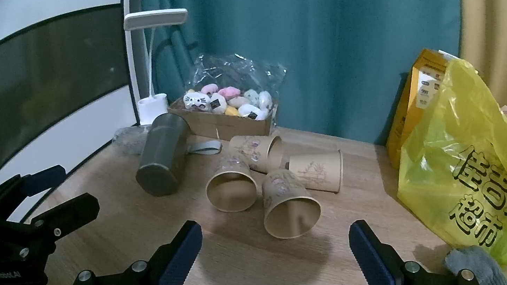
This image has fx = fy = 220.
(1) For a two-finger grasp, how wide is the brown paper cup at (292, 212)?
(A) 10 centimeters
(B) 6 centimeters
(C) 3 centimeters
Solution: A
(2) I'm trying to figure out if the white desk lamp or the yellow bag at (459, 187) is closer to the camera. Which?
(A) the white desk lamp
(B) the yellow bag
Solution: B
